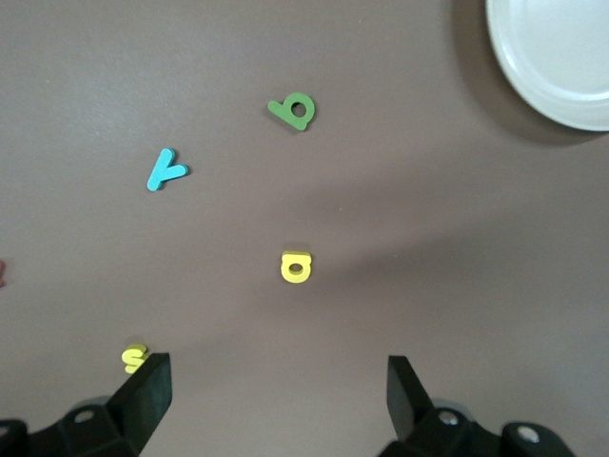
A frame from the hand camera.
Prompt: How far do you reckon the surface at <204, 176> is from the surface at <572, 288>? No need to be exact. Use a full sentence.
Response: Measured in 3D, the distance from the surface at <204, 176> to the surface at <572, 288> is 33 cm.

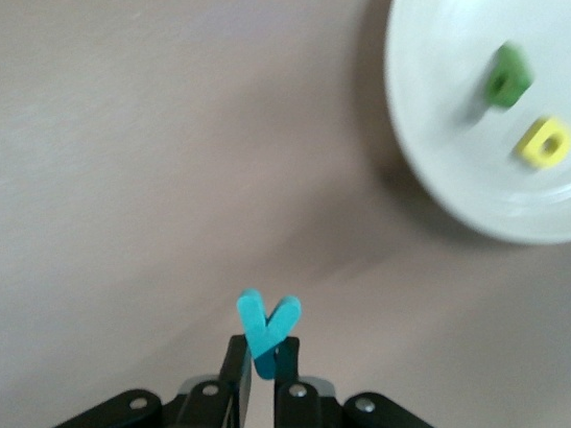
Prompt: How far do you reckon the surface at <146, 27> is from the surface at <423, 271>? No need to be exact. Use a full sentence.
Response: Measured in 3D, the distance from the surface at <146, 27> to the surface at <423, 271> is 20 cm.

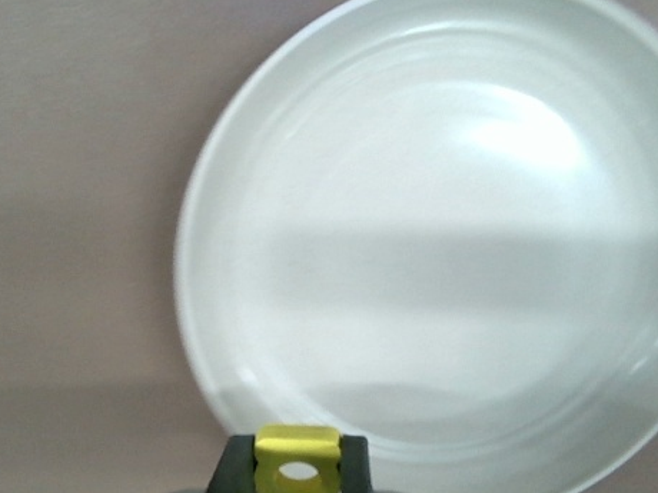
Prompt: How far do you reckon the surface at <474, 215> is from the surface at <405, 313>? No need to be exact. Use a full sentence.
Response: Measured in 3D, the distance from the surface at <474, 215> to the surface at <405, 313> is 5 cm.

